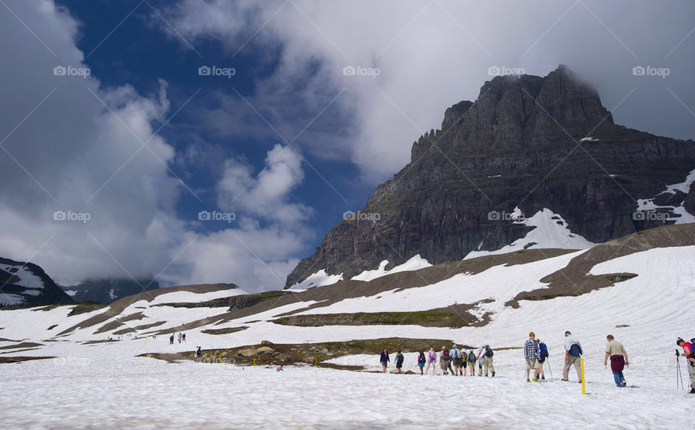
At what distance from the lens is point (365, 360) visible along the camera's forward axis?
44125 mm

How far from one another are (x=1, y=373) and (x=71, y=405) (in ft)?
91.9

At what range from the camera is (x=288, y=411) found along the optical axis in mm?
12508

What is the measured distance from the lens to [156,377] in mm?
26984

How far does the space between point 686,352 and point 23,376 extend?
39741mm

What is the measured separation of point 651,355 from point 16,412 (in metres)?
41.1

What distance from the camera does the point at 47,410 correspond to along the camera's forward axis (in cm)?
1241

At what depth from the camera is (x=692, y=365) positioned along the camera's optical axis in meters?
17.7

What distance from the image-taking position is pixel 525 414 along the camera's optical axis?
12734mm

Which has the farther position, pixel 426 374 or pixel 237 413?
pixel 426 374

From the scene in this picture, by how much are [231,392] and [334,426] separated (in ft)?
27.9

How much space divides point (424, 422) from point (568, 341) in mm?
15492

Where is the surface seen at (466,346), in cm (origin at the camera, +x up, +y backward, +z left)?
(-1592, -5053, -1443)

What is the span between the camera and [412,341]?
55969mm

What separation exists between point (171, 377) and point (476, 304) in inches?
2526

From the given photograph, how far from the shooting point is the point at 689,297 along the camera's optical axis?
186 feet

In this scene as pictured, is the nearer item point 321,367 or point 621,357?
point 621,357

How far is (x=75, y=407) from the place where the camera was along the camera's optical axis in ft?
42.1

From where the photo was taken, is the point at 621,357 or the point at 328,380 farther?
the point at 328,380

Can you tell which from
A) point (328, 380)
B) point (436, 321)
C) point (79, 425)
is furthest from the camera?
point (436, 321)

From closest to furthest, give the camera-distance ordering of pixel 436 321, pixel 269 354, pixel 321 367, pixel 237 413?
pixel 237 413, pixel 321 367, pixel 269 354, pixel 436 321

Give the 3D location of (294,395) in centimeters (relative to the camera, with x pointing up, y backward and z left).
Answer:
(-714, -1648, 210)

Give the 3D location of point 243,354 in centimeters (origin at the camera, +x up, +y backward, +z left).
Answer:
(-1660, -4966, 1237)
